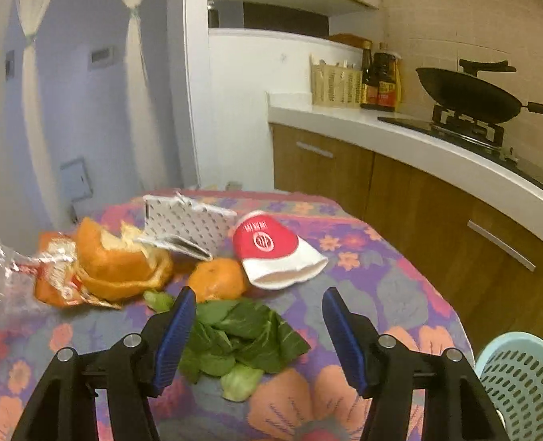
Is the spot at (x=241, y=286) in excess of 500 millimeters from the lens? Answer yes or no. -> no
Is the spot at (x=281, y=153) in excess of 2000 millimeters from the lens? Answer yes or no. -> no
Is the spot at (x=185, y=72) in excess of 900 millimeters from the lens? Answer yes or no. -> no
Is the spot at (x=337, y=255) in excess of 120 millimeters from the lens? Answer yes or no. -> yes
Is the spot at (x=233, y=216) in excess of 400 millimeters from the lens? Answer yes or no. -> no
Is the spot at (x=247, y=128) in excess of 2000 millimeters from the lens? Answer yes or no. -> no
